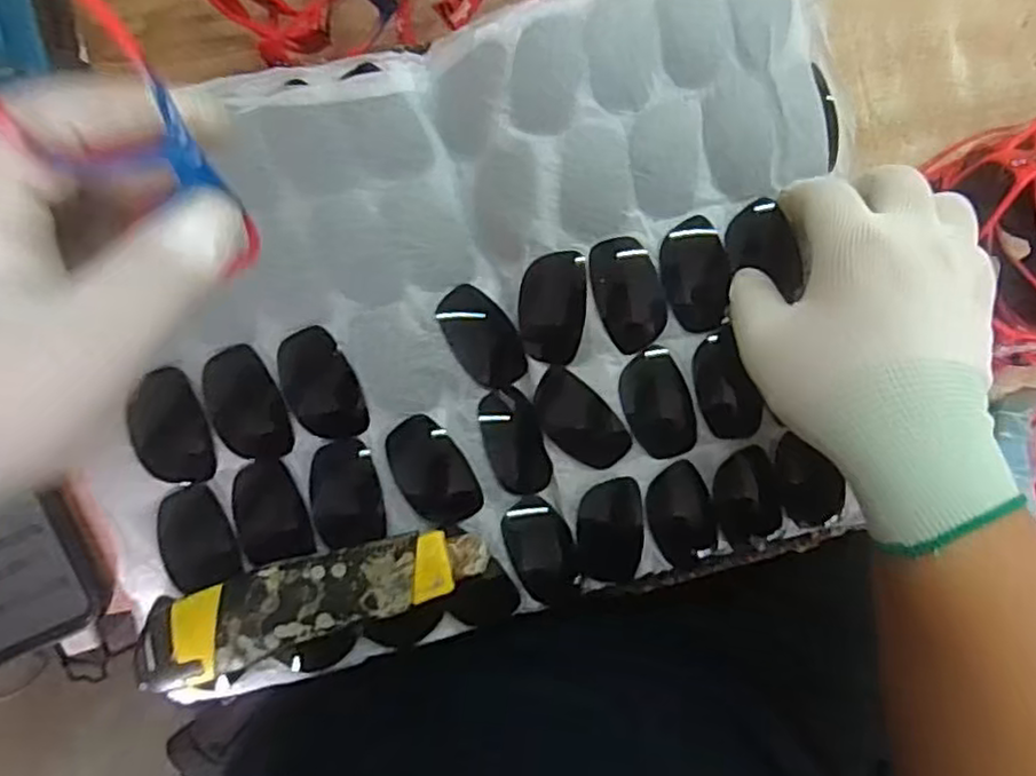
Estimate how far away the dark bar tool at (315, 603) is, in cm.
35.5
